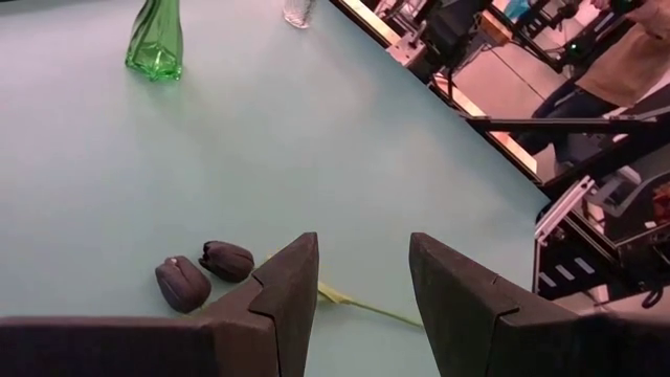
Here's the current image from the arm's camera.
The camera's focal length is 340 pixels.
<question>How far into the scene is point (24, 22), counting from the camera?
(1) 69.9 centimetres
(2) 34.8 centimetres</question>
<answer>2</answer>
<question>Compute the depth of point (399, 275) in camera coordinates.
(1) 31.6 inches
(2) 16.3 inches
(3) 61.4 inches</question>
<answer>2</answer>
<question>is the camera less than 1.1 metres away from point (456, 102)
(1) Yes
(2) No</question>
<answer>1</answer>
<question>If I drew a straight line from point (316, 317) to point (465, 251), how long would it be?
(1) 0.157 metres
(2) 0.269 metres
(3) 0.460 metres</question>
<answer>2</answer>
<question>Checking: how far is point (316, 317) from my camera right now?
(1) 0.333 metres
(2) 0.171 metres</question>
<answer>1</answer>
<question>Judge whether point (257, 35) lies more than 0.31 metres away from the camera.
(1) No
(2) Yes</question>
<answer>2</answer>
